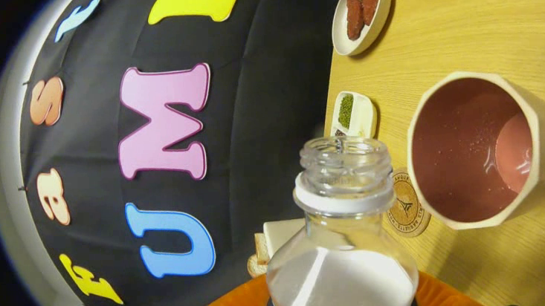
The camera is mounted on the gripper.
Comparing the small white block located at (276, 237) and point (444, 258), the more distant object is the small white block located at (276, 237).
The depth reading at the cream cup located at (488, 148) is 5 inches.
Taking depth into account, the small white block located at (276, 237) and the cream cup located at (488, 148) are 15 inches apart.
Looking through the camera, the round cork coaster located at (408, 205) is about 10 inches away.
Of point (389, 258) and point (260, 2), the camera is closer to point (389, 258).
